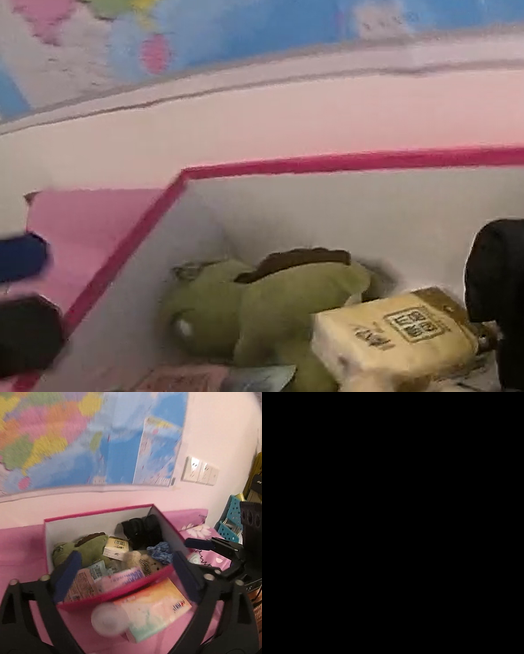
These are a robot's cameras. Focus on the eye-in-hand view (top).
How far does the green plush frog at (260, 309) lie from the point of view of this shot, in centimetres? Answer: ~27.9 cm.
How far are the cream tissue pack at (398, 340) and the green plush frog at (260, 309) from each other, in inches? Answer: ~3.0 in.
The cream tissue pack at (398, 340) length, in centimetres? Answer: ~7.7 cm.
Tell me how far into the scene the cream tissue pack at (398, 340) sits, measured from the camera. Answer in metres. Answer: ~0.239 m.
